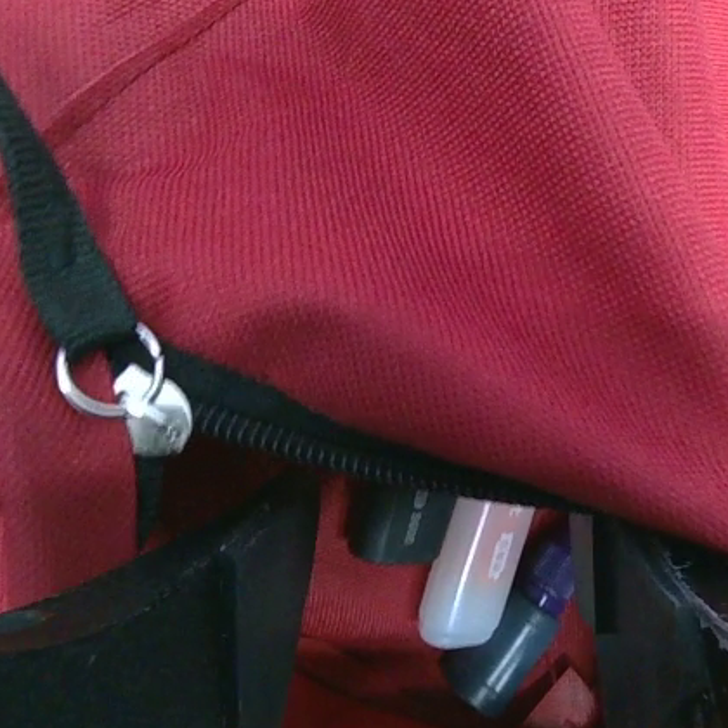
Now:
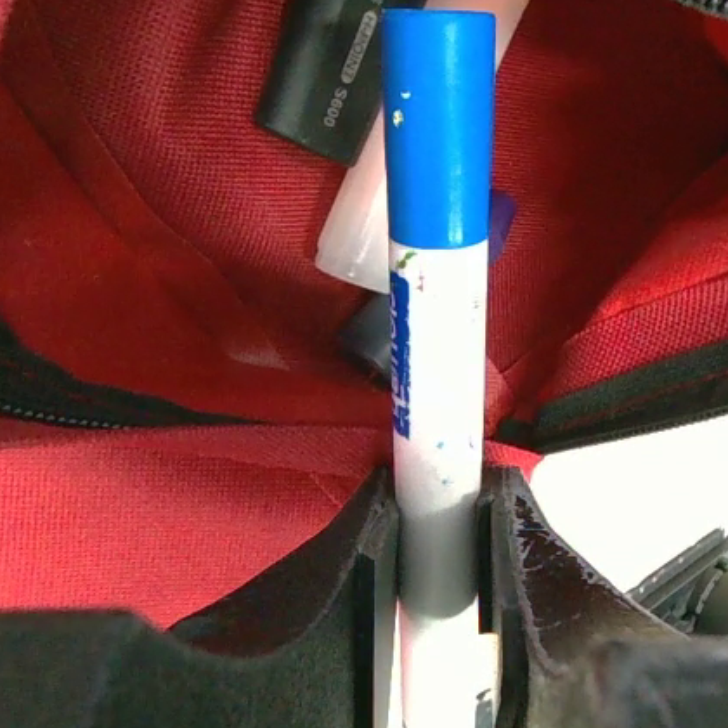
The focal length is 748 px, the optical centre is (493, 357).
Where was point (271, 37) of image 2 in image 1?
[353, 488]
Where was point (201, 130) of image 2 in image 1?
hidden
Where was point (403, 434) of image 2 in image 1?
out of view
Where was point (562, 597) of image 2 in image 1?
on the gripper
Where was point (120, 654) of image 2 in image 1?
on the gripper
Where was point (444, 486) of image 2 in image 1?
out of view
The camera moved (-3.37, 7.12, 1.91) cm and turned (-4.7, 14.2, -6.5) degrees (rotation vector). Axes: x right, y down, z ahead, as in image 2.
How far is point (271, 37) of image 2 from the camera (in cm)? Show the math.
Same point in image 1: (353, 488)
Lens distortion: small
Corrected for the turn = (353, 488) rotated by (4.7, -14.2, 6.5) degrees = (138, 405)
Shift in y = 405 - 37 = 368 px
Pixels from centre = 405 - 357 = 48 px
Depth = (focal length * move down - pixels from centre * move ahead) / shift = (748 * 7.12 - 48 * 1.91) / 368 = (5325.76 - 91.68) / 368 = 5234.08 / 368 = 14.2 cm
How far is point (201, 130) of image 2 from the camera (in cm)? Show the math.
Same point in image 1: hidden, so can't triangulate
Depth by eye: about 14.2 cm
